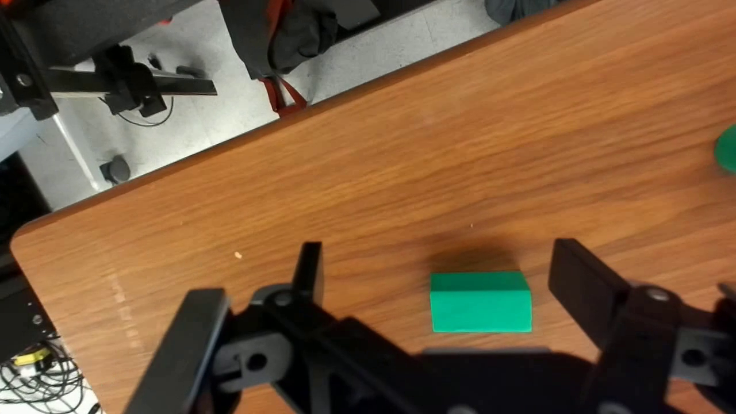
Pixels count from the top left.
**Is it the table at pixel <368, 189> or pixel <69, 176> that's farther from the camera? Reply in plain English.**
Pixel <69, 176> is further.

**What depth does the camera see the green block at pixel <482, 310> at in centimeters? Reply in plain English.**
Looks like 26.3 centimetres.

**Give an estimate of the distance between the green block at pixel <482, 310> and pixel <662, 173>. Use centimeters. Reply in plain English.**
13.4 centimetres

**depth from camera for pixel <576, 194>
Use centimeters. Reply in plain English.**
Depth: 26.1 centimetres.

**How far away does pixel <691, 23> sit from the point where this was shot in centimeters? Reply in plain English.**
Approximately 22.7 centimetres.

